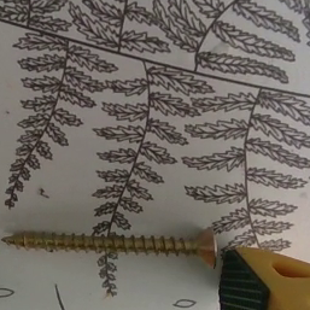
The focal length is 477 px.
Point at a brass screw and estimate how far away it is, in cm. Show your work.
Pixel: (111, 243)
Opposite edges: (36, 231), (216, 249)
Size in the image = √((216 − 36)² + (249 − 231)²) = 181 px
Physical size ≈ 3.5 cm
Depth = focal length × physical size ÷ size in the image = 477 × 3.5 ÷ 181 = 9.2 cm
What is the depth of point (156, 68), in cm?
7.9
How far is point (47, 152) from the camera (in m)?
0.084
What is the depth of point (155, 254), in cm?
9.2
